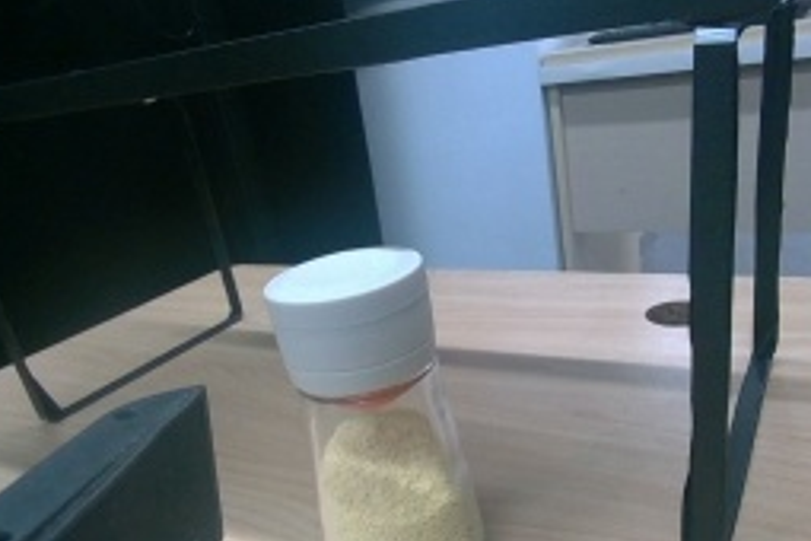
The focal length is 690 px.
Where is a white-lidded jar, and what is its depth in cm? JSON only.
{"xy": [348, 300], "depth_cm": 24.4}
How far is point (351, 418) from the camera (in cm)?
27.0
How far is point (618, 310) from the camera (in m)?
0.666
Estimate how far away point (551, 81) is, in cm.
181.8
